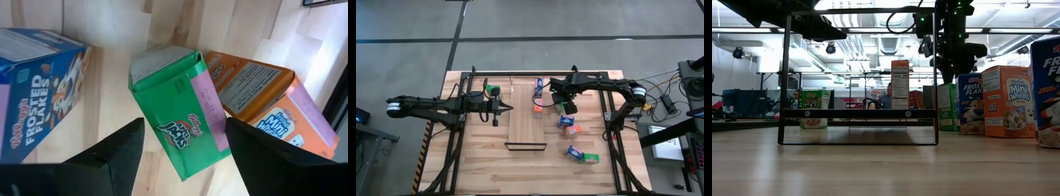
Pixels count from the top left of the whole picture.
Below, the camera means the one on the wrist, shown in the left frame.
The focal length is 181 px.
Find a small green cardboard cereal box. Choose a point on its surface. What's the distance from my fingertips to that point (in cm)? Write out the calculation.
Where the fingertips would meet: at (190, 128), depth ≈ 10.9 cm
Small green cardboard cereal box: at (182, 111), depth ≈ 9.7 cm
Ahead = object depth - fingertip depth = 9.7 - 10.9 = -1.2 cm
Right of the fingertips ≈ -0.5 cm
Down from the fingertips ≈ -1.1 cm
Distance = √(ahead² + right² + down²) = √((-1.2)² + (-0.5)² + (-1.1)²) = 1.7 cm
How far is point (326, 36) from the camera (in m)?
0.22
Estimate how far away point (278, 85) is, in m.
0.10
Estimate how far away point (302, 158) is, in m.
0.06
